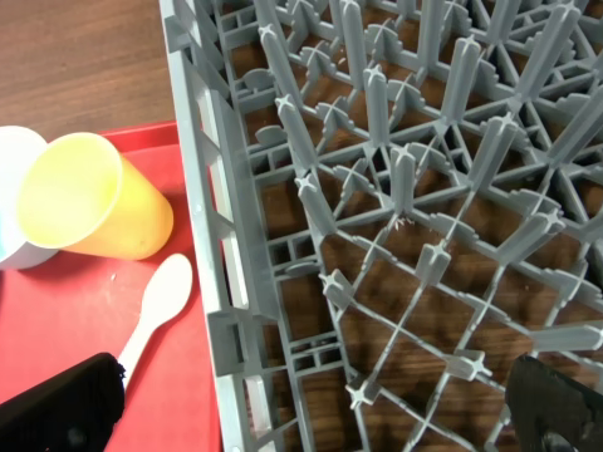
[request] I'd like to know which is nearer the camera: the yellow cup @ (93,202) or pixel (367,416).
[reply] pixel (367,416)
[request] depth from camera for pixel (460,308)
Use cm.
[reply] 26.6
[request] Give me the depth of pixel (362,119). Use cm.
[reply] 31.7
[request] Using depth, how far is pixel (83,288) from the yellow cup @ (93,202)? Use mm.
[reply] 76
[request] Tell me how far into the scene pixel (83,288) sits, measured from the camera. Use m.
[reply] 0.333
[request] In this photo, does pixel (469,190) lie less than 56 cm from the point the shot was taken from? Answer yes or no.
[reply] yes
